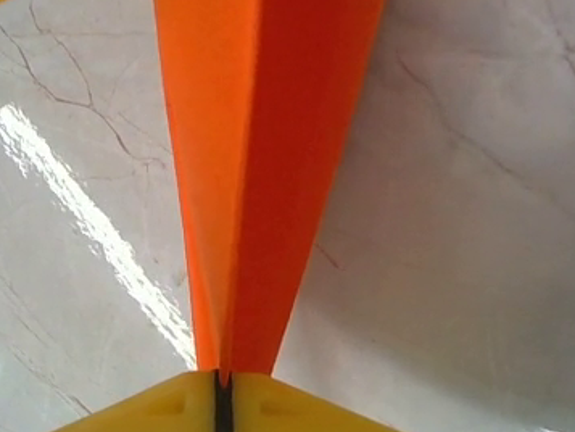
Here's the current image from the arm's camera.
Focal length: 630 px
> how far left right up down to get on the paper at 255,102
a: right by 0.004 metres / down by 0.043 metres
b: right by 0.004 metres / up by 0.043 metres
b: right by 0.004 metres / up by 0.043 metres
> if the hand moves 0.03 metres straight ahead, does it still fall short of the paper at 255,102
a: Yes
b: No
b: No
